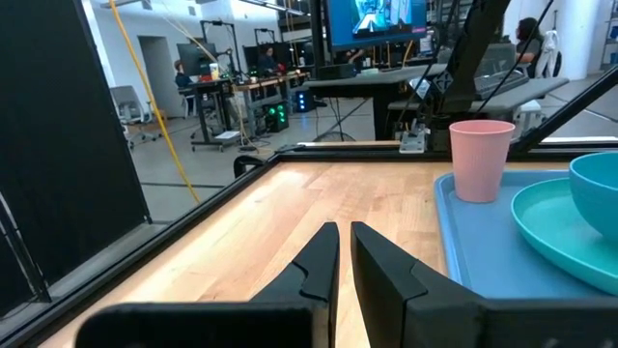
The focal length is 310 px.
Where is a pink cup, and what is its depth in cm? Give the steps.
Location: (480, 159)
Endpoints: (482, 120), (482, 202)
Span in pixels = 202 - 120 = 82 px
Real span ~ 12.4 cm
Distance = focal length * real span / span in pixels = 310 * 12.4 / 82 = 46.9 cm
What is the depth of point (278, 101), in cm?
517.8
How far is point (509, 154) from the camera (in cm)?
60.6
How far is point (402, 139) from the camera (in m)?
0.756
